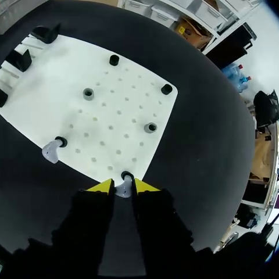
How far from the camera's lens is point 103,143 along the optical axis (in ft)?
0.419

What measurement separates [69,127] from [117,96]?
0.066 metres

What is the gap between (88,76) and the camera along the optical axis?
127 mm

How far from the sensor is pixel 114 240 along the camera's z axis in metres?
0.126

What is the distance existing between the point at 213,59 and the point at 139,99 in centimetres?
178.5

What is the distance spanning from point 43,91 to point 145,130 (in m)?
0.137

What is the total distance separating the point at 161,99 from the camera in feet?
0.511

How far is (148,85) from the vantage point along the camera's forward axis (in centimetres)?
15.2

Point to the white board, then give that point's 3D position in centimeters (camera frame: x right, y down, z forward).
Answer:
[106,116], at (-3.7, -2.5, 13.1)

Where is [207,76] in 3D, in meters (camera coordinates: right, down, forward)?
(0.150, -0.131, 0.208)

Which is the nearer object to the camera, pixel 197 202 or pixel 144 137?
pixel 144 137

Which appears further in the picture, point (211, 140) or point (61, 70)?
point (211, 140)

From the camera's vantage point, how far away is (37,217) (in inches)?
3.75

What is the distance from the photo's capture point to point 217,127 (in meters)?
0.198

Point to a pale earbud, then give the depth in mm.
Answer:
(124, 187), 100 mm

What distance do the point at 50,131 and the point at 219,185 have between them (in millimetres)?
291

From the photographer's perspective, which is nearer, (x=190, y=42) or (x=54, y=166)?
(x=54, y=166)

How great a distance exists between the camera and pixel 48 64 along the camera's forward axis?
0.109 meters

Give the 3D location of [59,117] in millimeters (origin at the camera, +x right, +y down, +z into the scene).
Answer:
(-88, -25, 114)
